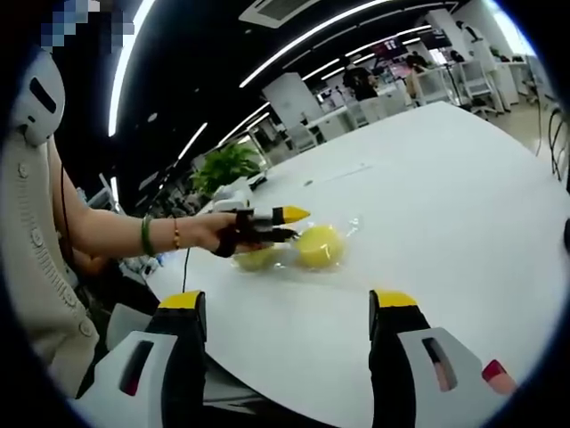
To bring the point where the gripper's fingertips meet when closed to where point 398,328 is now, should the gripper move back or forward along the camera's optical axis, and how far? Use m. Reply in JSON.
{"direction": "back", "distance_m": 0.068}

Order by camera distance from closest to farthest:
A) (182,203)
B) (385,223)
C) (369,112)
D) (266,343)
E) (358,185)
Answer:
(266,343) → (385,223) → (358,185) → (369,112) → (182,203)

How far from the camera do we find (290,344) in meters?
0.20

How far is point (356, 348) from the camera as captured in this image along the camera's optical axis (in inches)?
6.08

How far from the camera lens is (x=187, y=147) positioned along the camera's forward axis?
16.392ft

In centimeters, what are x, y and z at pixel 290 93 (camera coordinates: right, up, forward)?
(12.7, 356.1, 490.7)

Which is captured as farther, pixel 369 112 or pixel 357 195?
pixel 369 112

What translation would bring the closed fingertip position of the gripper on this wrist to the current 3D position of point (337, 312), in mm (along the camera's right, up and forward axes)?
(54, -75, 83)

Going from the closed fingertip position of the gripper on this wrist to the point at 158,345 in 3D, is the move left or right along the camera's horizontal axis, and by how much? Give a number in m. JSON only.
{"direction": "left", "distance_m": 0.064}

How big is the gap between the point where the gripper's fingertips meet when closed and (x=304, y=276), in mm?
186

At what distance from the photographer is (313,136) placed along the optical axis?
3244mm

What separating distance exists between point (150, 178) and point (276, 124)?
14.181 ft

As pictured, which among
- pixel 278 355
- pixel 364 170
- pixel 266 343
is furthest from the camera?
pixel 364 170

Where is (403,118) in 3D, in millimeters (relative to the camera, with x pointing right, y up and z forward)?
(566, 449, 701)

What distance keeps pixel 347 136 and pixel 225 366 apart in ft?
3.55

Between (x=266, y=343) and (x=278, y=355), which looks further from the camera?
(x=266, y=343)

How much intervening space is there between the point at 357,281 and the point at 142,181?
6.43 metres

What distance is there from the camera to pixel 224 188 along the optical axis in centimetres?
37.3

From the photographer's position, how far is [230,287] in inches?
15.65

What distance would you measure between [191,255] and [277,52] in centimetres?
421.9

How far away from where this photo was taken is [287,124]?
5.21 meters

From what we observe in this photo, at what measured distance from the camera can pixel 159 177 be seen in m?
4.93

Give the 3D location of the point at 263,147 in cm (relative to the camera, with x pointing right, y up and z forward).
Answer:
(-69.5, 188.7, 536.1)

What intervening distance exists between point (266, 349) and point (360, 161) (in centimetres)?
56.9

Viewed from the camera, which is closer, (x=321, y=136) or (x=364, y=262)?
(x=364, y=262)

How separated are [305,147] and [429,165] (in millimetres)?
3374

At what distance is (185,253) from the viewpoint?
0.88 m
